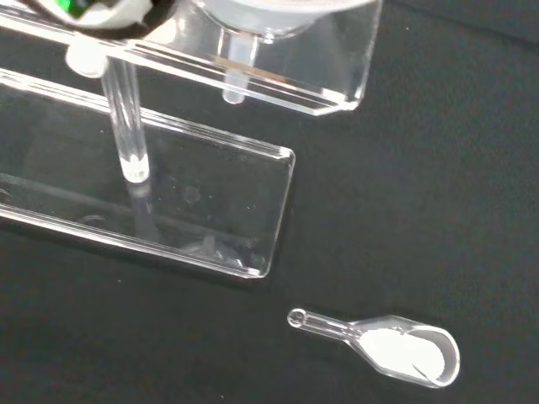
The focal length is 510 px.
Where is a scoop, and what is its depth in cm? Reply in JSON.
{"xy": [396, 347], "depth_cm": 31.9}
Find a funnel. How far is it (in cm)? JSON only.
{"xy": [269, 16], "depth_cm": 14.4}
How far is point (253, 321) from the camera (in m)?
0.318
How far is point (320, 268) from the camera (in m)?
0.340
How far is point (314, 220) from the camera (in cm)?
35.2
